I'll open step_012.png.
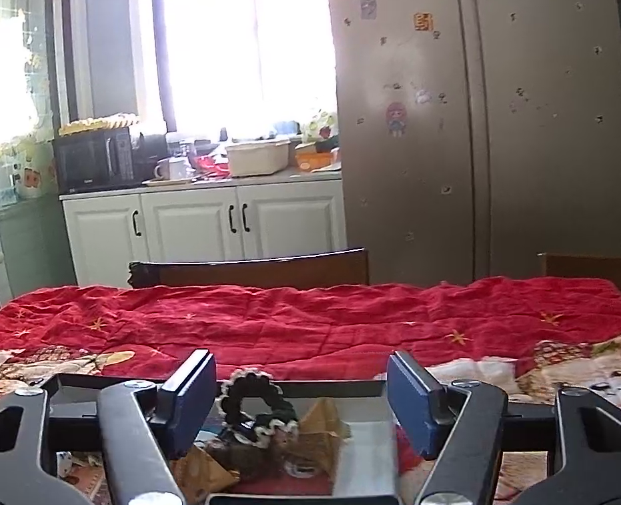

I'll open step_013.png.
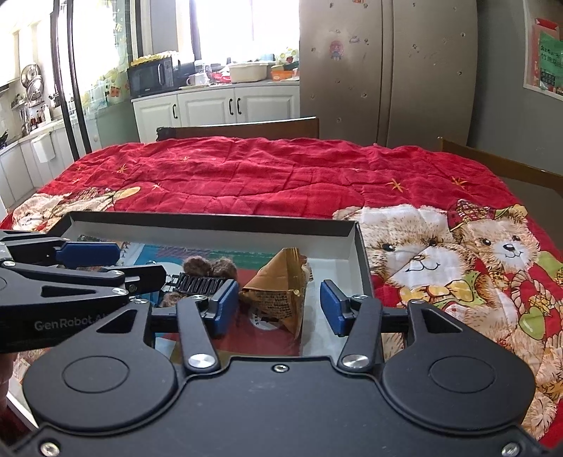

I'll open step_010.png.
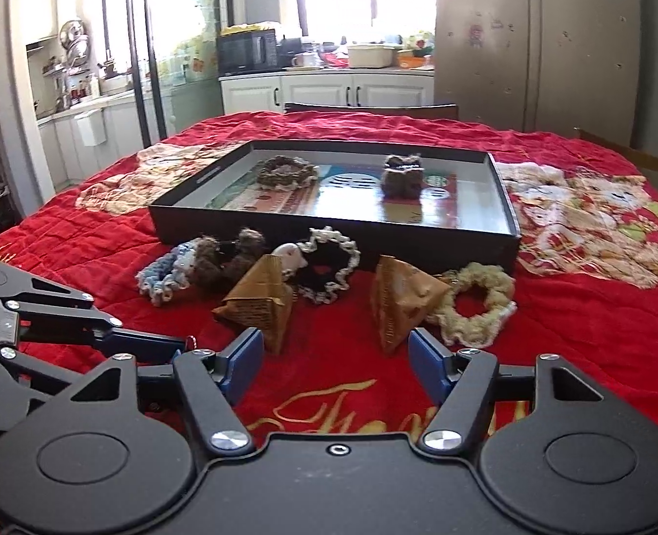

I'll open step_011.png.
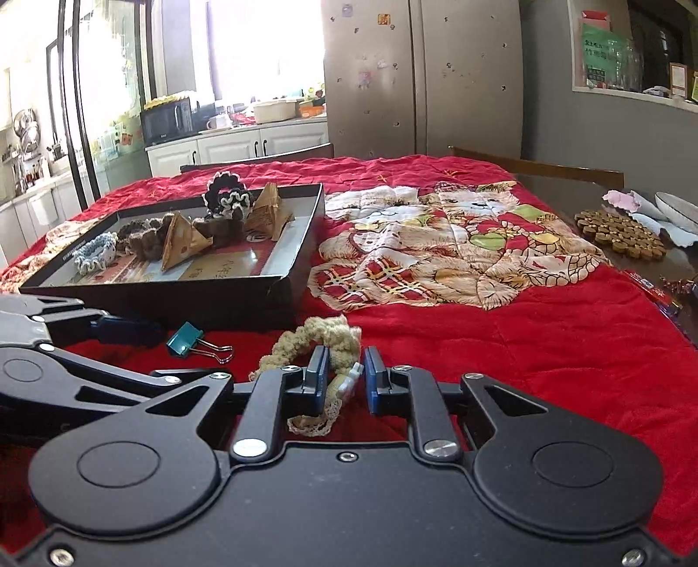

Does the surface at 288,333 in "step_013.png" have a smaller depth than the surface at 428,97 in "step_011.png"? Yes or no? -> Yes
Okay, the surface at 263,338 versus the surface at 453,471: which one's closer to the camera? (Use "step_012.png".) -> The surface at 453,471
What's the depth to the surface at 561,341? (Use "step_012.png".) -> 47.7 cm
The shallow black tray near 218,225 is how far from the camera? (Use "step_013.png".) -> 22.5 cm
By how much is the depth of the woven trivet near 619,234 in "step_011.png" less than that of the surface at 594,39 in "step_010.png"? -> 60.9 cm
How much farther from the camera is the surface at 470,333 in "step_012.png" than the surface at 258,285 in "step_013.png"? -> 37.8 cm
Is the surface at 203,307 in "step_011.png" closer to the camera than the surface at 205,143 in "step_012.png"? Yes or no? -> Yes
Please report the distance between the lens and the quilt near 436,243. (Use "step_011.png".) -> 31.2 cm
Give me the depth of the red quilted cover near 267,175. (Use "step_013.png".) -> 36.6 cm
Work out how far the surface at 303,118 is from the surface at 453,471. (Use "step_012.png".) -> 221.0 cm
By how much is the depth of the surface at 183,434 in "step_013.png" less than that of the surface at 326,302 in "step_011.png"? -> 20.7 cm
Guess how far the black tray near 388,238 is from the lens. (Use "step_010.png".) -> 25.6 cm
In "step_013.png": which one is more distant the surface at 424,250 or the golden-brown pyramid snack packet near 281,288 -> The surface at 424,250
